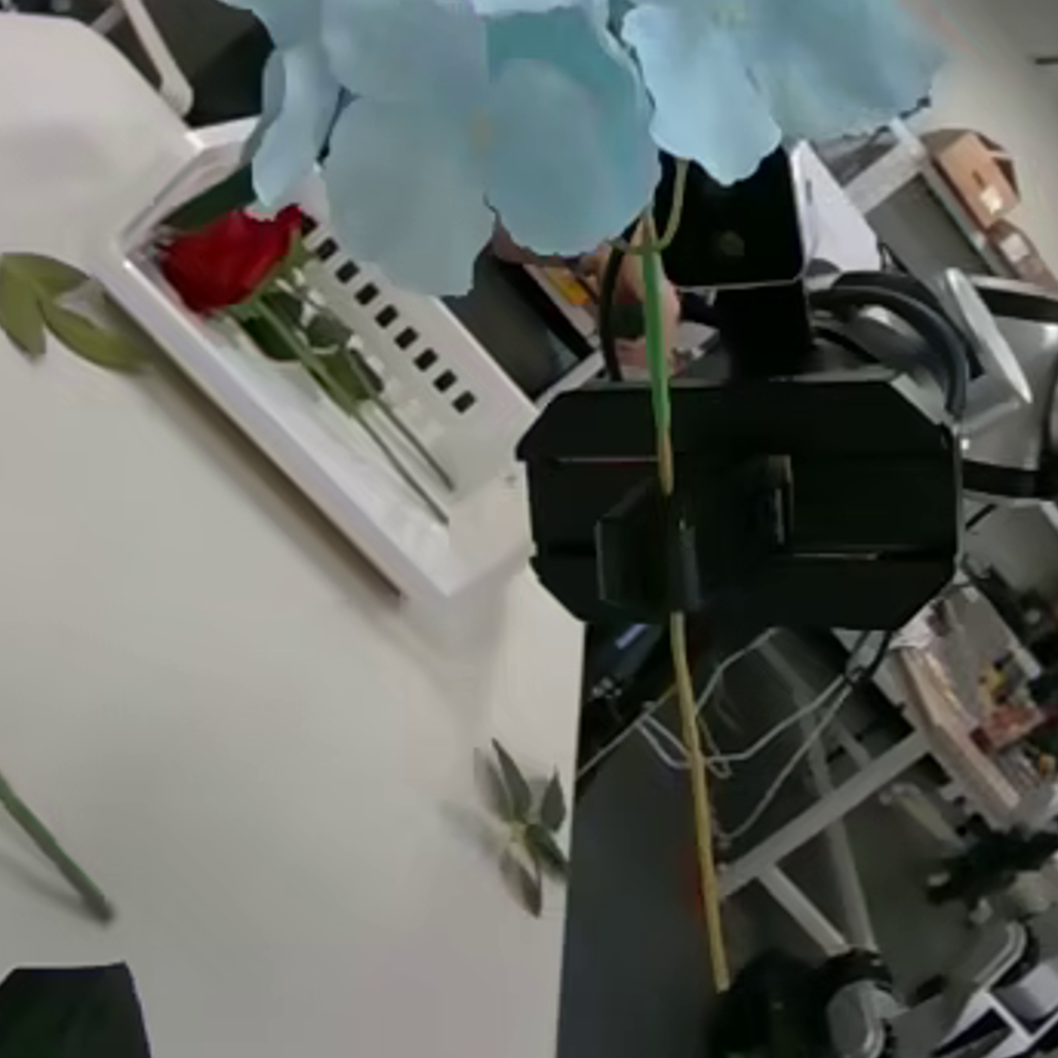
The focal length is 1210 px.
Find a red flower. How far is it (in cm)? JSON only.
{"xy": [226, 262], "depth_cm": 85.5}
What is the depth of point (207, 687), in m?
0.616
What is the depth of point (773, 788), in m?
3.421
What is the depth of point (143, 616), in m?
0.611
